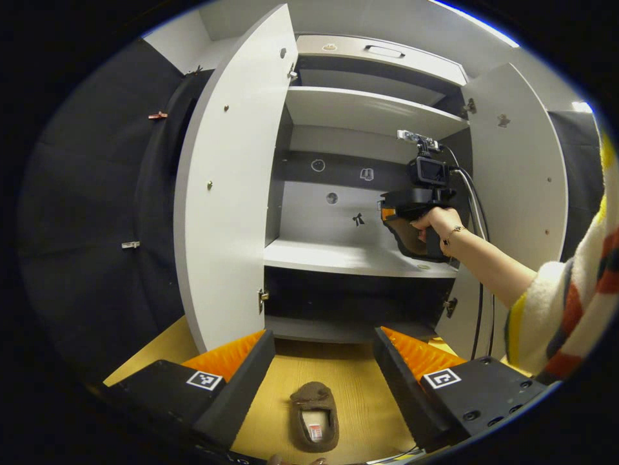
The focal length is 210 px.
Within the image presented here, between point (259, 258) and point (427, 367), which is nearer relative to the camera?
point (427, 367)

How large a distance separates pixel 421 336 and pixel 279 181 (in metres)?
0.608

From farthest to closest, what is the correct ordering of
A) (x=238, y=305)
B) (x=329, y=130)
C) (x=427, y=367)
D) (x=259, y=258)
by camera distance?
(x=329, y=130) → (x=259, y=258) → (x=238, y=305) → (x=427, y=367)

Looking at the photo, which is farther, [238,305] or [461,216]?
[461,216]

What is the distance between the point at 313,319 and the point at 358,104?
646 mm

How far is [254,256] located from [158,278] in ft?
2.713

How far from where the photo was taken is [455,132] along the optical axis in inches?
16.90

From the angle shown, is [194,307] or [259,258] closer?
[194,307]

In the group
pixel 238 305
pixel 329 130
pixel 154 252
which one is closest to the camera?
pixel 238 305

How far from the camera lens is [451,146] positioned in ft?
1.510

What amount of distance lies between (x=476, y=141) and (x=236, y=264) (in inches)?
23.70

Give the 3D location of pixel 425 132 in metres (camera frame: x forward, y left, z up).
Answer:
(0.502, -0.358, 0.363)

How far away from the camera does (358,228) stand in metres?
0.665

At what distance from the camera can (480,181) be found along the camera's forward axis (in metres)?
0.339

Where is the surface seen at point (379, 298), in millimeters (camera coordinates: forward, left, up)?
(620, -228, -245)

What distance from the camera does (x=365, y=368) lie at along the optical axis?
16.52 inches

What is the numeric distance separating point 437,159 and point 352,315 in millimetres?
620

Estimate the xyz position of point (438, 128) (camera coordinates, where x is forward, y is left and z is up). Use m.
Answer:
(0.452, -0.377, 0.355)

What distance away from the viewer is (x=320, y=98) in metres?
0.424

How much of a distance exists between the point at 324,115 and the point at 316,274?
0.579m

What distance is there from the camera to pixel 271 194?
1.633ft

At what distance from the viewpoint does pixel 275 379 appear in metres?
0.371

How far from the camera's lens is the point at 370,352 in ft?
1.594
